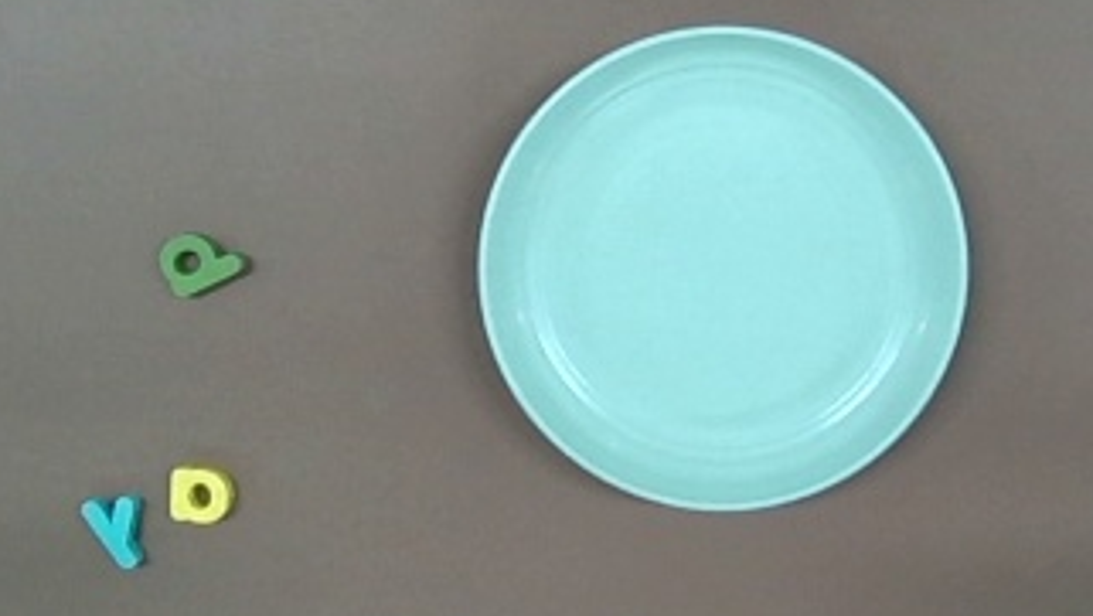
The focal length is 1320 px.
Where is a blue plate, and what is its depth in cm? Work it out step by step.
Location: (723, 267)
Edge pixels: (481, 268), (965, 268)
Apparent span = 965 - 481 = 484 px
Real span ~ 19.7 cm
Distance from the camera = focal length * real span / apparent span = 1320 * 19.7 / 484 = 53.7 cm
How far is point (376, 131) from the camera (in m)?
0.55
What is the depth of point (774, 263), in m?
0.55
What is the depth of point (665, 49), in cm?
52.0
